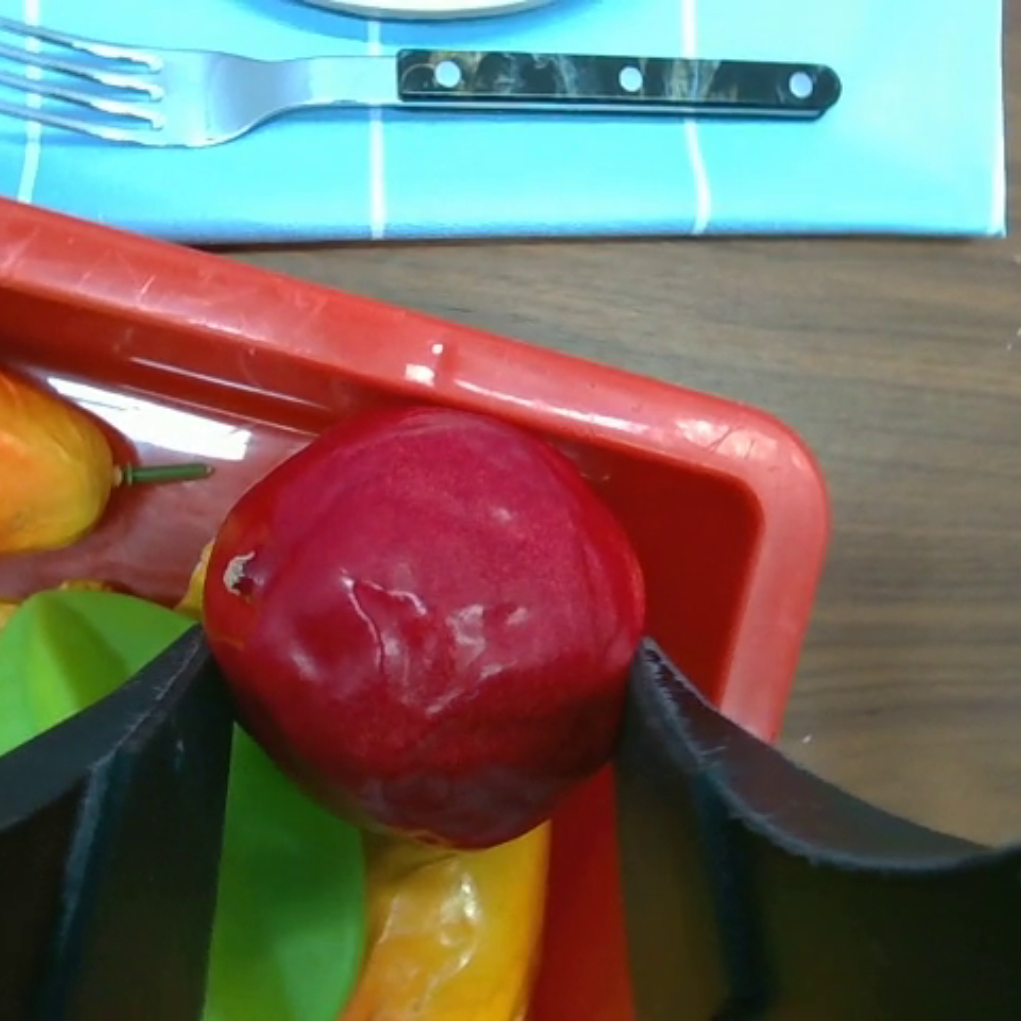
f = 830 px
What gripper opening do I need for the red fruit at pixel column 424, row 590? About 6.2 cm, judging by the image.
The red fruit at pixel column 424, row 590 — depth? I'd say 11.2 cm.
